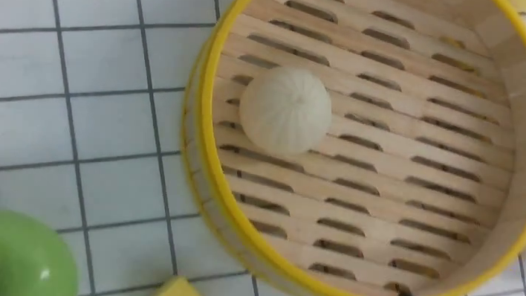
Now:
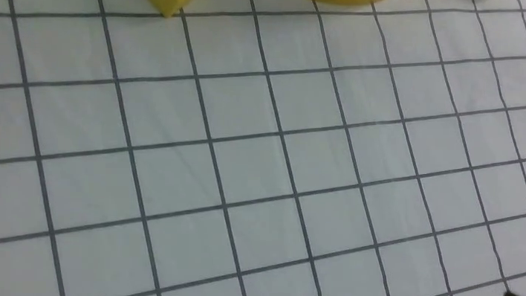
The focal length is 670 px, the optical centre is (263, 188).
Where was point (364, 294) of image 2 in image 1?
out of view
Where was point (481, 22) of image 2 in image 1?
out of view
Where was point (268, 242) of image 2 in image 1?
out of view
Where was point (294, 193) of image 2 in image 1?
out of view
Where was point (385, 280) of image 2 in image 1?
out of view
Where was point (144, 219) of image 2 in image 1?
out of view
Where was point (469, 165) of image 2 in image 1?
out of view
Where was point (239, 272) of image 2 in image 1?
out of view
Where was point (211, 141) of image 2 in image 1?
out of view
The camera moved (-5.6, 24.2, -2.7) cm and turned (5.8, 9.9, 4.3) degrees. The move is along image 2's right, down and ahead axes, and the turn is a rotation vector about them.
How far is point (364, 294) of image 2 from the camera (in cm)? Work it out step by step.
In image 1: out of view, so can't triangulate
Depth ≈ 40.5 cm
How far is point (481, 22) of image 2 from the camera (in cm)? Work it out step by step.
In image 1: out of view, so can't triangulate
Depth ≈ 51.5 cm
